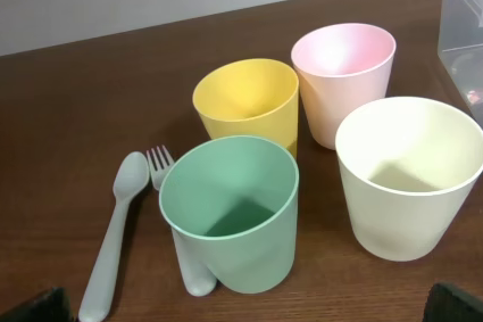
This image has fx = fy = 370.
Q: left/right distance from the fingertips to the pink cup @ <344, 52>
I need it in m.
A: Probably 0.077 meters to the right.
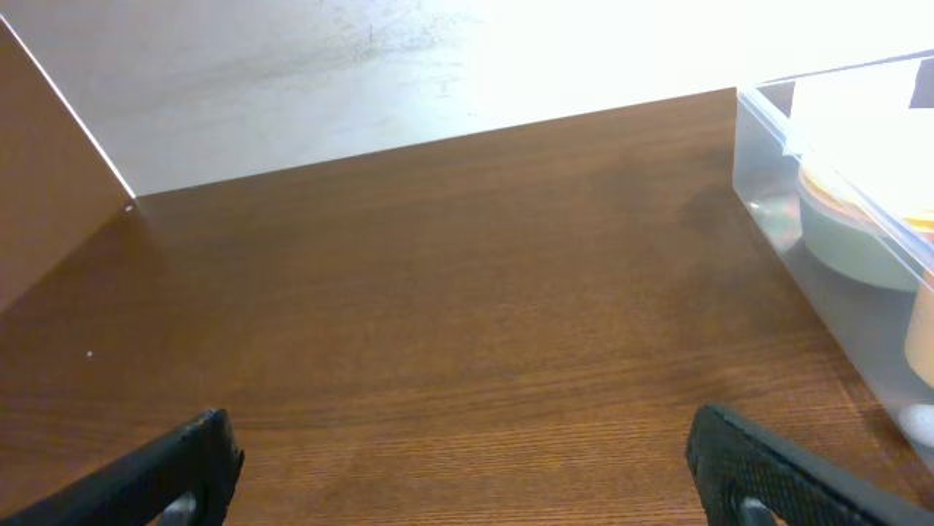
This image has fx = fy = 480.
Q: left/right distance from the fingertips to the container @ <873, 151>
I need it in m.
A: Probably 0.261 meters to the right.
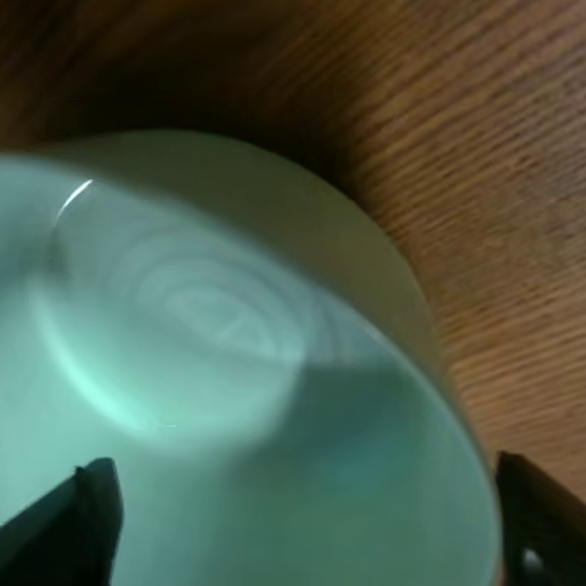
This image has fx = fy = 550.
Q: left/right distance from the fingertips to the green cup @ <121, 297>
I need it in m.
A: Probably 0.041 meters to the left.
